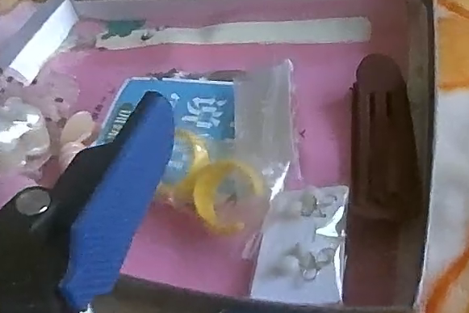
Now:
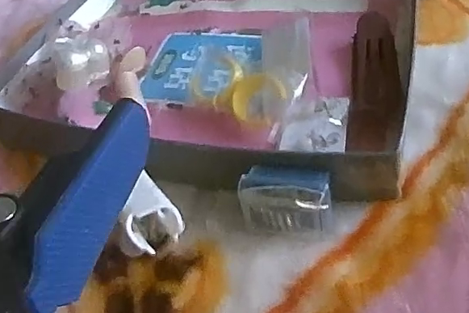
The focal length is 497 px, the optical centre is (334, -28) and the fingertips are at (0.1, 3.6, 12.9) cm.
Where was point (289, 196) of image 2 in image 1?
out of view
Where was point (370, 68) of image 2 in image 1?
[376, 141]
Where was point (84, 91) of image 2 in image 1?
[20, 174]
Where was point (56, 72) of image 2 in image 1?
out of view
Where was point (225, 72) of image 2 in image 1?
[185, 154]
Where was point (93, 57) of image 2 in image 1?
[26, 130]
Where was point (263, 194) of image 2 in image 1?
out of view
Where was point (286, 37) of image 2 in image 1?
[265, 90]
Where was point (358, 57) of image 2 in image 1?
[359, 122]
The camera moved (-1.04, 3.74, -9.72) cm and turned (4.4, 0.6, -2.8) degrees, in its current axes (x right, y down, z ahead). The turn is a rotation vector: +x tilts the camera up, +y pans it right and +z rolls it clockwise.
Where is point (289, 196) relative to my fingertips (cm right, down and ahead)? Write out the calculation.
Same point in image 1: out of view, so can't triangulate
Depth by eye ~ 22.0 cm
Right of the camera ~ -2.2 cm
Down from the camera ~ 10.7 cm
From the fingertips = (right, down, depth) - fingertips = (-2.2, 10.7, 22.0) - (0.1, 3.6, 12.9) = (-2.3, 7.1, 9.1) cm
Would closing now pinch that exact spot? no
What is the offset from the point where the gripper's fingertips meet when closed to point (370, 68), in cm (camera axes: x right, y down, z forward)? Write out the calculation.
Same point in image 1: (376, 141)
Lens distortion: small
Without the rotation = (376, 141) rotated by (-4.4, -0.6, 2.8) degrees = (362, 186)
Disparity in y = 186 - 68 = 118 px
Pixels from centre = 186 - (-28) = 214 px
Depth = (focal length * move down - pixels from centre * move ahead) / disparity = (497 * 3.74 - 214 * (-9.72)) / 118 = (1858.78 - (-2080.08)) / 118 = 3938.86 / 118 = 33.4 cm
Right of the camera = (x - centre x) * depth / focal length = (370 - 334) * 33.4 / 497 = 2.4 cm
Down from the camera = (y - centre y) * depth / focal length = (68 - (-28)) * 33.4 / 497 = 6.5 cm
From the fingertips = (right, down, depth) - fingertips = (2.4, 6.5, 33.4) - (0.1, 3.6, 12.9) = (2.3, 2.9, 20.5) cm
Would closing now pinch that exact spot? no
